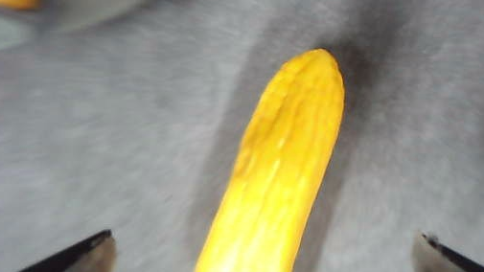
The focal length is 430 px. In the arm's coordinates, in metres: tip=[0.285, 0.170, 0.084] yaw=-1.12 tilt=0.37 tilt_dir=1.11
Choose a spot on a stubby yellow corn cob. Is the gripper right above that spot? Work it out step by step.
Stubby yellow corn cob: pixel (246, 260)
Spot straight below the gripper: (292, 218)
Gap right in the image ≈ -0.017 m
Gap up in the image ≈ -0.017 m
Image right, in the arm's axes = (cos(yaw), sin(yaw)) = (cos(-1.12), sin(-1.12)) = (0.436, -0.900)
Image up, in the arm's axes = (-sin(yaw), cos(yaw)) = (0.900, 0.436)
Move = gap right × image right + gap up × image up = -0.017 × (0.436, -0.900) + (-0.017) × (0.900, 0.436) = (-0.023, 0.008) m
Target = tip + move = (0.285, 0.170) + (-0.023, 0.008) = (0.262, 0.178) m
Length of the move = √((-0.023)² + 0.008²) = 0.024 m
Lined up (within 0.02 m)? 0.024 ≥ 0.02, so no
